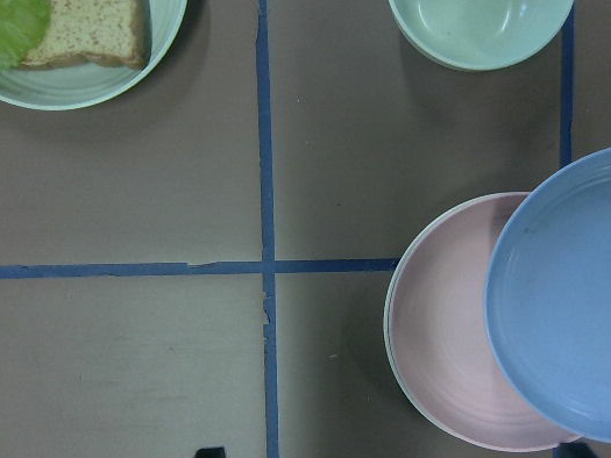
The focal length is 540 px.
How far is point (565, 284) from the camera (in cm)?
38.7
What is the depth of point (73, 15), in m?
0.402
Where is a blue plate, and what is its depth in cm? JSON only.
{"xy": [601, 284], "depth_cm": 38.5}
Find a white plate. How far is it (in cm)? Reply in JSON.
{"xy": [89, 84], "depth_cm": 41.9}
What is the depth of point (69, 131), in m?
0.427
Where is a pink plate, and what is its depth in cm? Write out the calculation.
Pixel: (448, 372)
Edges: (444, 213), (493, 448)
Size in pixels = √((493 - 444)² + (448 - 213)²) = 240 px
Real size ≈ 19.3 cm
Distance from the camera = focal length · real size / size in pixels = 540 · 19.3 / 240 = 43.4 cm
